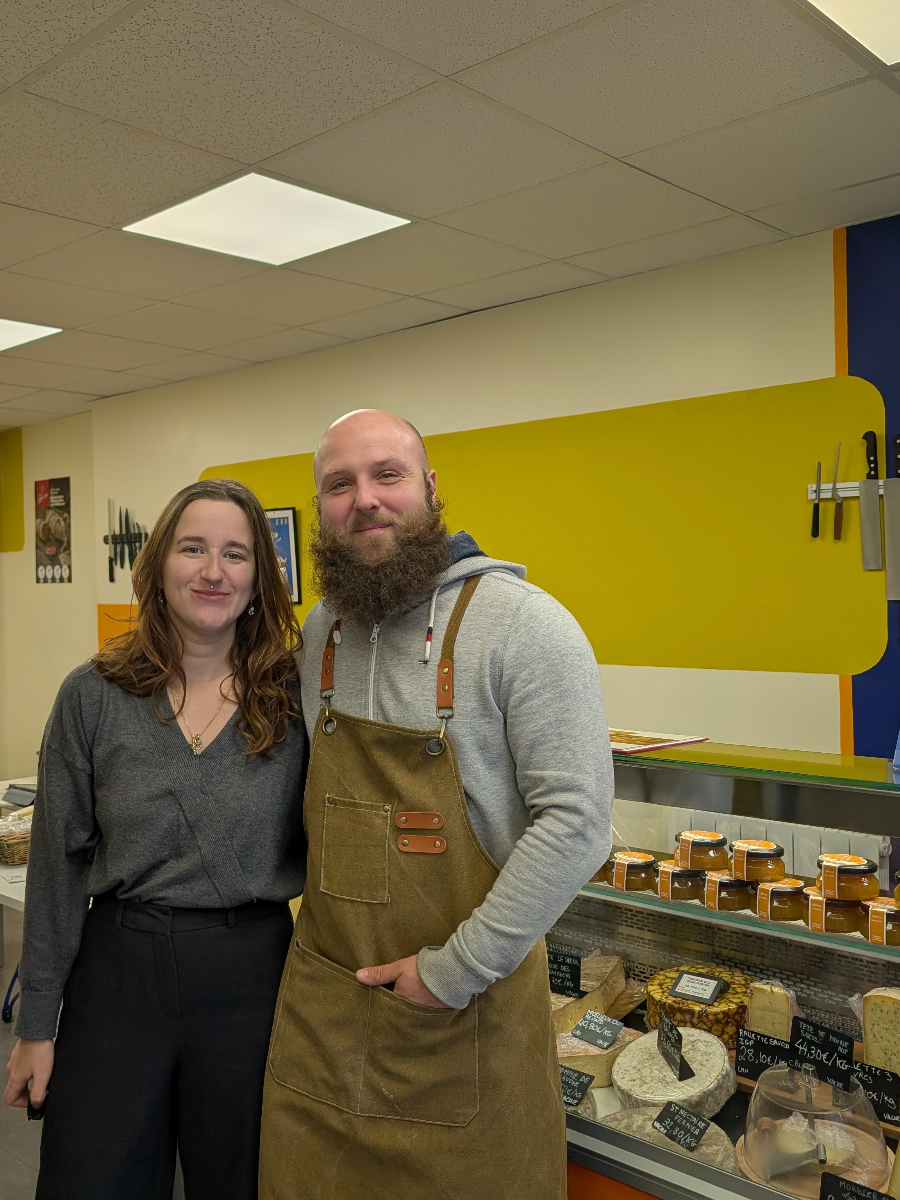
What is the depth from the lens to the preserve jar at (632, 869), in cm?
171.1
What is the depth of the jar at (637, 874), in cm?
171.1
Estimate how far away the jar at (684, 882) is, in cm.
165.6
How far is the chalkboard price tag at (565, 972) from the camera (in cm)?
193.0
